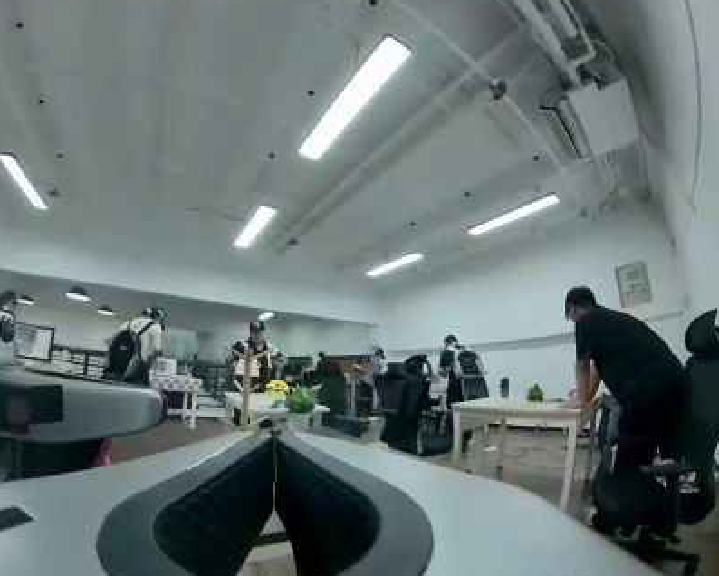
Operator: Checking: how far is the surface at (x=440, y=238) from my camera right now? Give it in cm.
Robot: 504.5
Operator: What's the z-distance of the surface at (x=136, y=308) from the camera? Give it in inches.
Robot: 173.1
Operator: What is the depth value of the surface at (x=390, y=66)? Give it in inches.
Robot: 60.5
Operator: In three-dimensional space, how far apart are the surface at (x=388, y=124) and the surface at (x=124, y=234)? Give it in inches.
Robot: 174.7
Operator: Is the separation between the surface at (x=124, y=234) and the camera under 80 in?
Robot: no
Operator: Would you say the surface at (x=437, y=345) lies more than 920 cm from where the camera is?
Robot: no
